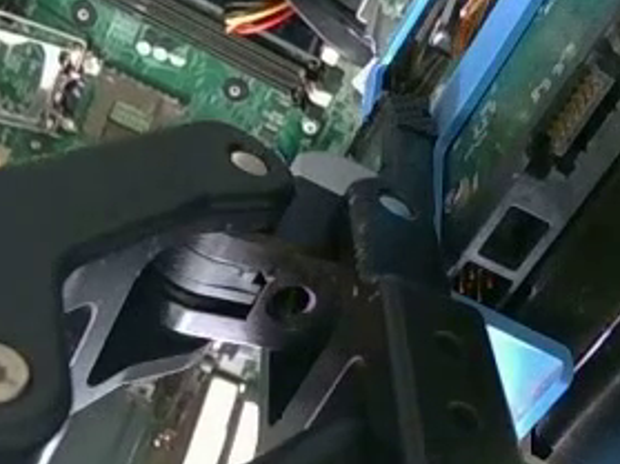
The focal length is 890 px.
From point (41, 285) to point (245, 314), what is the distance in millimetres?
38

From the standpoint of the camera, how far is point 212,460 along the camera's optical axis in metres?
0.469

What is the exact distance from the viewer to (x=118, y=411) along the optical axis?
471 mm

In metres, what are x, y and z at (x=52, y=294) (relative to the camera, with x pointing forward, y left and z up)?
(0.079, 0.022, -0.005)

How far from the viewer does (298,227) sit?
0.117 meters

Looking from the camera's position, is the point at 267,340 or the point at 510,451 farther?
the point at 267,340

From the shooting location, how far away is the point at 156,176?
0.100 meters

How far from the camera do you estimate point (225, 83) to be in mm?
421

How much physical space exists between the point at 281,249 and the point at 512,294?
3.5 centimetres

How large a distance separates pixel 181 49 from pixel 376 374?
350 millimetres

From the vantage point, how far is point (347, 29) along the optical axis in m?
0.325

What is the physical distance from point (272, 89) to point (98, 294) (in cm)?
33.4

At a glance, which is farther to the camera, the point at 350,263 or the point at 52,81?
the point at 52,81

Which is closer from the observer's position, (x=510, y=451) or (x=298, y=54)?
(x=510, y=451)

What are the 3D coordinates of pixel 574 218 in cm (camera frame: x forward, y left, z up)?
(11.5, -3.5, 0.2)

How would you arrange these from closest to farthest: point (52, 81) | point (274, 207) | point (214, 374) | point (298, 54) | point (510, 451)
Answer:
point (510, 451) → point (274, 207) → point (298, 54) → point (52, 81) → point (214, 374)

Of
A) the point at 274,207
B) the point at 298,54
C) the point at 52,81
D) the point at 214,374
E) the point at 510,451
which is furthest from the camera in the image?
the point at 214,374

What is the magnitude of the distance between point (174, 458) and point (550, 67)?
38.2 centimetres

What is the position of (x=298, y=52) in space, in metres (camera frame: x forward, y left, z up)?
(0.394, 0.004, 0.080)

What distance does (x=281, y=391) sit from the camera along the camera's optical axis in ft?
0.366

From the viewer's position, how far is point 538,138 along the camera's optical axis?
0.113 meters

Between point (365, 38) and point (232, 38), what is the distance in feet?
0.312

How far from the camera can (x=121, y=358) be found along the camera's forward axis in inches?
4.23
